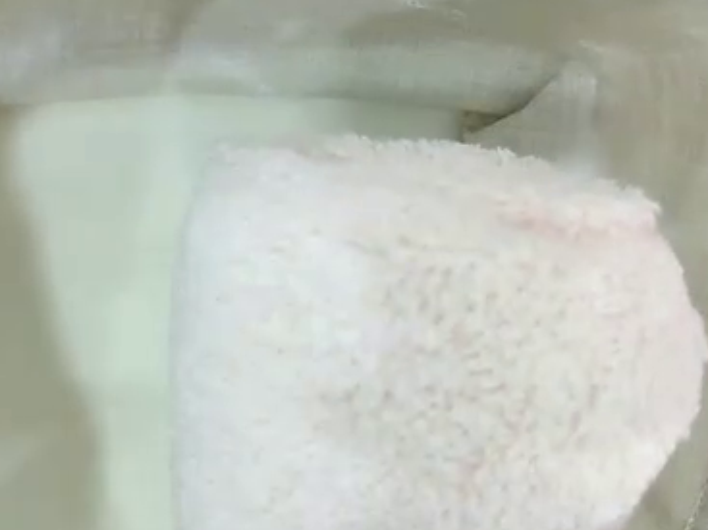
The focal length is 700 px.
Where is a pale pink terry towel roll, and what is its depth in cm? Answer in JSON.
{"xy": [442, 340], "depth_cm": 7.8}
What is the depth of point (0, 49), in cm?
12.0
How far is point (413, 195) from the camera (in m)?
0.08
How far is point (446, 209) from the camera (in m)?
0.08
